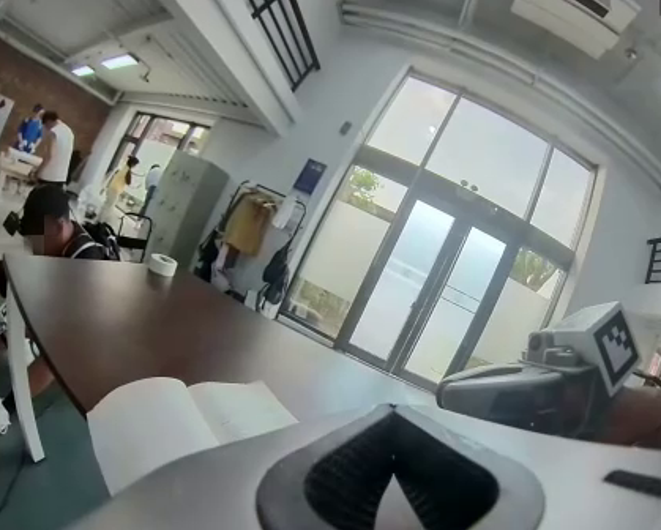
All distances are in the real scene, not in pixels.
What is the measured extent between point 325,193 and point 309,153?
65.4 cm

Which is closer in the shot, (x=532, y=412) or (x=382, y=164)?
(x=532, y=412)

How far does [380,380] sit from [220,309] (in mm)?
687

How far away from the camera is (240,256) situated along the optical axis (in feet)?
10.643

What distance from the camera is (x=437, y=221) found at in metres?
2.995

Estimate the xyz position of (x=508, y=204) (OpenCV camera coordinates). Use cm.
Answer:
(246.4, -93.6, 274.5)

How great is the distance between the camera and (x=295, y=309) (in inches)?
136.22

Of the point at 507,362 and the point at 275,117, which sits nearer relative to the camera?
the point at 507,362

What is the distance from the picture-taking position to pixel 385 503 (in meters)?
0.296

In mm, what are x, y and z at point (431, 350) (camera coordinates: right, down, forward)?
(1319, 1156, 2848)

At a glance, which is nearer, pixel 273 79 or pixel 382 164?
pixel 273 79

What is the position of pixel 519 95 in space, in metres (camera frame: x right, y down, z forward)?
(2.675, -2.729, 2.519)

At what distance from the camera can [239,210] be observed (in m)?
2.892

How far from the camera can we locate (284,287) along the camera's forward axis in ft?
9.351

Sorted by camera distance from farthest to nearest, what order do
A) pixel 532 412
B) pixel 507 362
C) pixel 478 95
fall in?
pixel 478 95
pixel 507 362
pixel 532 412

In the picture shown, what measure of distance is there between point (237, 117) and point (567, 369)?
460.3 cm

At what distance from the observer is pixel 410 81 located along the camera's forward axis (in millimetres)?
3339

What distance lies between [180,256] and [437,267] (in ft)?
11.845

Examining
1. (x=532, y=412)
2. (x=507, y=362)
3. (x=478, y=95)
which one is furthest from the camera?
(x=478, y=95)

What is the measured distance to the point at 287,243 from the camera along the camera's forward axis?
112.25 inches

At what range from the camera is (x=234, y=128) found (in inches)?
145.26

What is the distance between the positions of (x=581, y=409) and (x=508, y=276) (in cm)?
336.4

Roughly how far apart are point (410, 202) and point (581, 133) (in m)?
3.108
